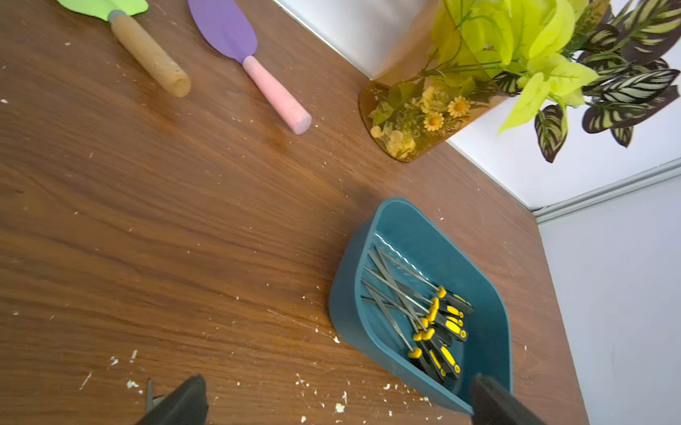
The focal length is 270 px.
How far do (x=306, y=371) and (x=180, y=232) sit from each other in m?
0.160

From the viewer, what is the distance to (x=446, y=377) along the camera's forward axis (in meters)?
0.328

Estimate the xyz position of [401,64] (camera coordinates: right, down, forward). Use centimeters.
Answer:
(8.4, -19.0, 38.8)

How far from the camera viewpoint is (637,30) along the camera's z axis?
0.914 feet

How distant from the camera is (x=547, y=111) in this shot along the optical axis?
347 millimetres

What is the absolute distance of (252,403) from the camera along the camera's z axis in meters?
0.208

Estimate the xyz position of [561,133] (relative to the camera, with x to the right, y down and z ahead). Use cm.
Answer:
(26.5, -8.8, 33.6)

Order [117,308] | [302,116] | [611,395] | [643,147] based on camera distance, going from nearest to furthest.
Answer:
[117,308] → [302,116] → [611,395] → [643,147]

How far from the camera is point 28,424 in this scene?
142 millimetres

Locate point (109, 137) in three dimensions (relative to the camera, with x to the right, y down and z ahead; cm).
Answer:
(-18.9, -5.7, 22.2)

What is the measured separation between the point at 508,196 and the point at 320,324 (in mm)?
642

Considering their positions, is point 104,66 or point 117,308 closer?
point 117,308

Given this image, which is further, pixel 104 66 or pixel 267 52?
pixel 267 52

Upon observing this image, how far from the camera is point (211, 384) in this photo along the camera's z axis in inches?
7.80

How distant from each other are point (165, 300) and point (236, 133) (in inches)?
6.74

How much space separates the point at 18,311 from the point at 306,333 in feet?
0.651

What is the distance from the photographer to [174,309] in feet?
0.665

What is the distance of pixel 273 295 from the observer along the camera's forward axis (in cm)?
25.2

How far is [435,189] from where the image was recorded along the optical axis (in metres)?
0.500

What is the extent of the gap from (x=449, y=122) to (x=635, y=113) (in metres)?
0.178

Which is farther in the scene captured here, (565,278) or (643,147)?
(565,278)

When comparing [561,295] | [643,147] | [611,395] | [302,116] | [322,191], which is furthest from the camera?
[561,295]

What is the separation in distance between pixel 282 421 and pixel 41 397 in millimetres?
157
